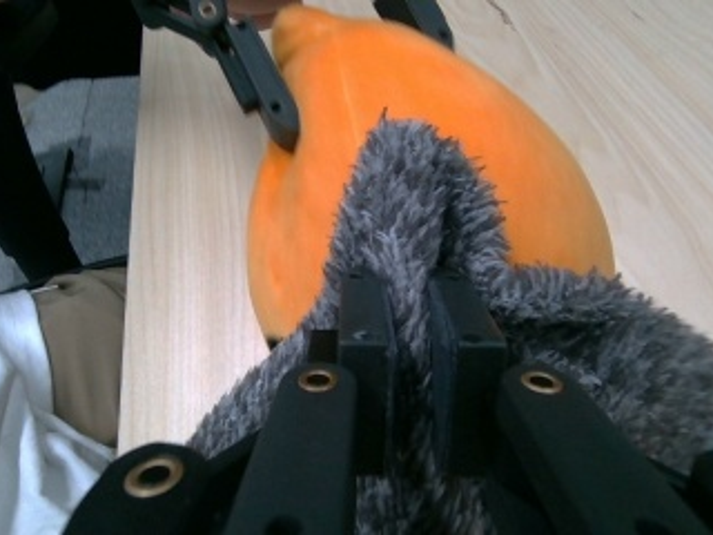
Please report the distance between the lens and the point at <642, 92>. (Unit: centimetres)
28.4 cm
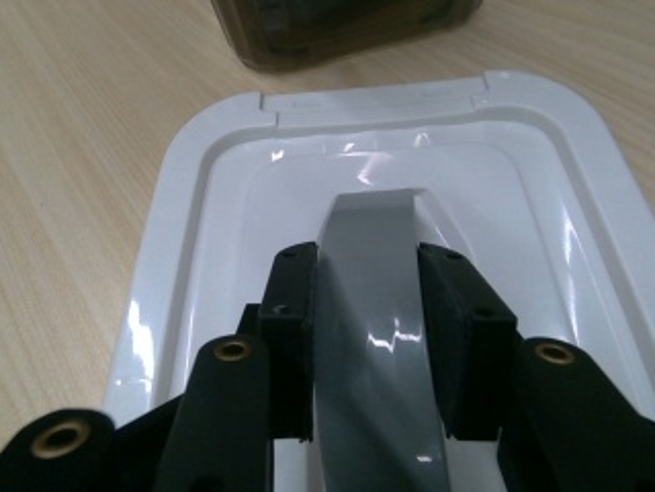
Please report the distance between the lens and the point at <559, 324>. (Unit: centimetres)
13.9 cm
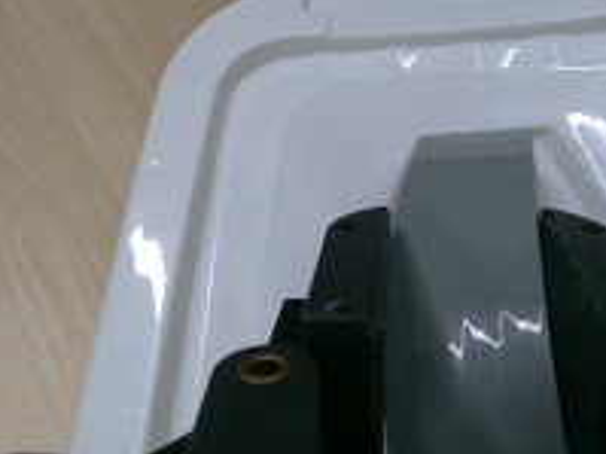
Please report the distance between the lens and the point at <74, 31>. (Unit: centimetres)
34.3 cm
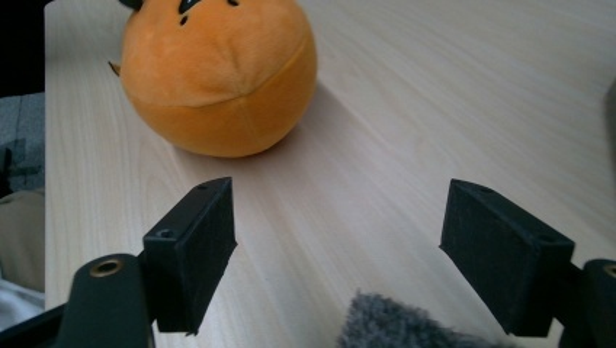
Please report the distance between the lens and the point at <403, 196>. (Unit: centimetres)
20.0 cm
